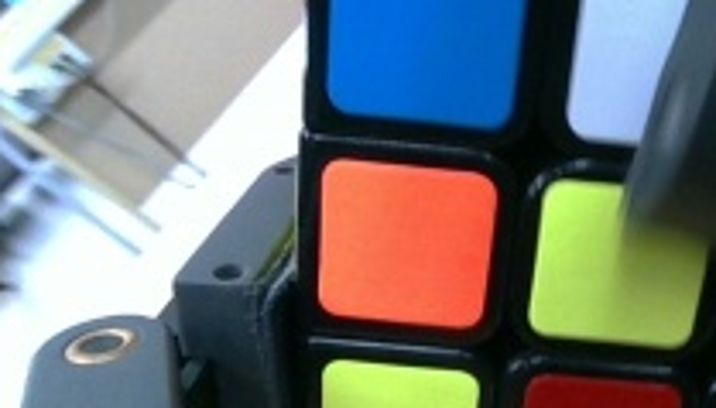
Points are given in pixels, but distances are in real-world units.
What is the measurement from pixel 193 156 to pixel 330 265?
1.604 meters

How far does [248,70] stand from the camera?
1.661 m

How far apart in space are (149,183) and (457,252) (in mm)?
1590

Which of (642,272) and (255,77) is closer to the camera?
(642,272)

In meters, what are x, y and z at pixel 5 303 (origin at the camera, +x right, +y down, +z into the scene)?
(-1.268, 0.363, 3.003)

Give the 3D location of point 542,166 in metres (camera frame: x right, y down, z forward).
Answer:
(0.018, -0.004, 0.070)

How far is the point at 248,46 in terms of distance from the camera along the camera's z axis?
1.651 meters

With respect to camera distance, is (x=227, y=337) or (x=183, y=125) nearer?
(x=227, y=337)

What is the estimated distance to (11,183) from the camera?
329.0 centimetres

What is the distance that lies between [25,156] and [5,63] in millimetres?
314

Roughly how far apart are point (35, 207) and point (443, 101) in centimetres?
384.3

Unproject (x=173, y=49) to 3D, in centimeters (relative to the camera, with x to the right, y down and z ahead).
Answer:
(-36.0, -31.0, 157.3)

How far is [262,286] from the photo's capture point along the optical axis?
3.02 inches

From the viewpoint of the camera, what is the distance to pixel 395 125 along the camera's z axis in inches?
2.82

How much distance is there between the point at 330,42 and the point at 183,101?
1.583m

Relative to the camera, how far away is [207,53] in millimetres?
1608

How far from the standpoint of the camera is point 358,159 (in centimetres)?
7.3

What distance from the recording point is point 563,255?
7.1cm

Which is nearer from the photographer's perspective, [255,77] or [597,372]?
[597,372]

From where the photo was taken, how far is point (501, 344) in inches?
3.04
